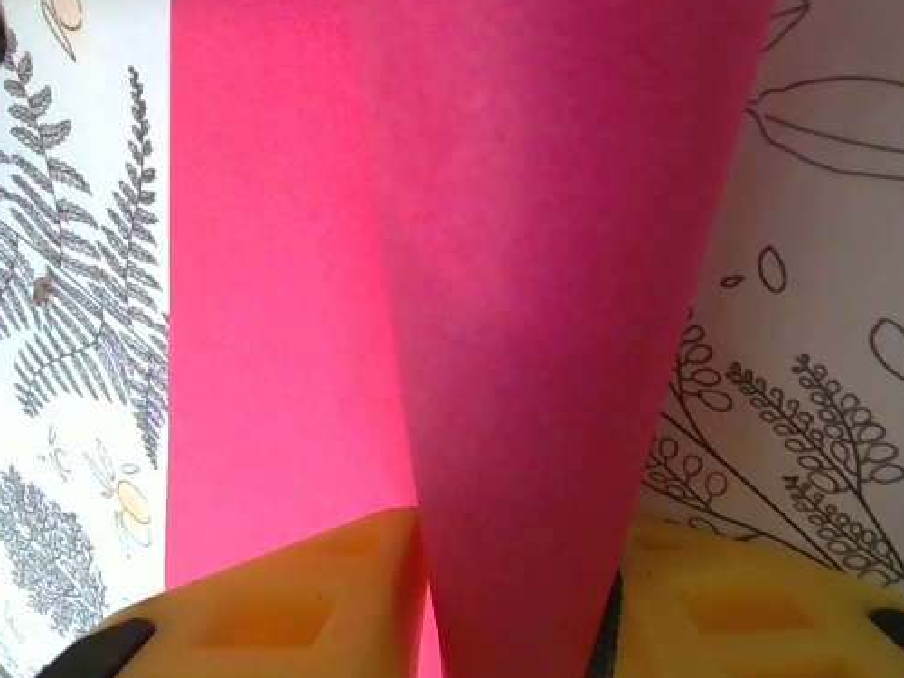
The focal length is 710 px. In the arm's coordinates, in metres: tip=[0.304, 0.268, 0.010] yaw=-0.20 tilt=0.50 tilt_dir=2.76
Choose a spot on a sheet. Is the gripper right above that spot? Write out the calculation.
Sheet: pixel (550, 196)
Spot straight below the gripper: (509, 536)
Gap right in the image ≈ 0.013 m
Gap up in the image ≈ 0.052 m
Image right, in the arm's axes = (cos(yaw), sin(yaw)) = (cos(-0.20), sin(-0.20)) = (0.980, -0.199)
Image up, in the arm's axes = (-sin(yaw), cos(yaw)) = (0.199, 0.980)
Move = gap right × image right + gap up × image up = 0.013 × (0.980, -0.199) + 0.052 × (0.199, 0.980) = (0.023, 0.048) m
Target = tip + move = (0.304, 0.268) + (0.023, 0.048) = (0.327, 0.316) m
Distance to move = √(0.023² + 0.048²) = 0.053 m
Lined up (within 0.02 m)? 0.053 ≥ 0.02, so no
